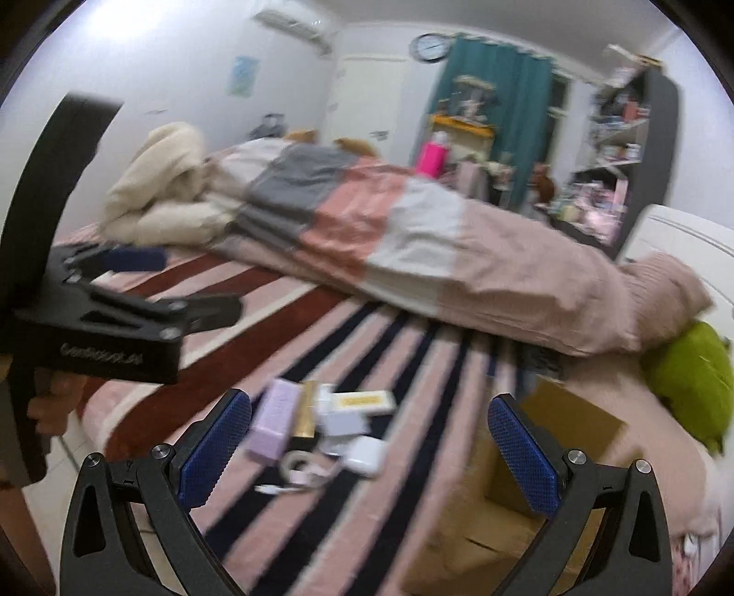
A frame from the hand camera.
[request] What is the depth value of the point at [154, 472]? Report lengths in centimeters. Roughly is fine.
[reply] 5 cm
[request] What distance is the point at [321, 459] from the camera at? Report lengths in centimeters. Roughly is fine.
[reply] 29 cm
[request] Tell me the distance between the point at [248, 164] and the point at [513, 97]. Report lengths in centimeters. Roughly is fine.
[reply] 274 cm
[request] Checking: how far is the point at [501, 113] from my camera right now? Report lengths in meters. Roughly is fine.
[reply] 2.00 m
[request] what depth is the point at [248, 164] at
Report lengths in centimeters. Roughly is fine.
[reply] 63 cm
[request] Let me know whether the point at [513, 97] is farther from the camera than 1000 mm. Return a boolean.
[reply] true
